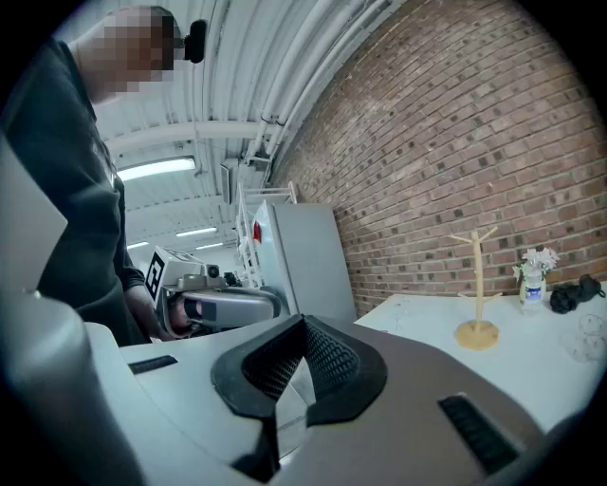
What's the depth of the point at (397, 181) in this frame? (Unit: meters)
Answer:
0.703 m.
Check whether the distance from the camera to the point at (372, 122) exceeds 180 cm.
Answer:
No.
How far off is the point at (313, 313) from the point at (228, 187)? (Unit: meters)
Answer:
2.500 m.
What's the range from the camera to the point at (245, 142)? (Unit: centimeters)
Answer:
183.2 cm.
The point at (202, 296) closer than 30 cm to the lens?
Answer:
Yes.
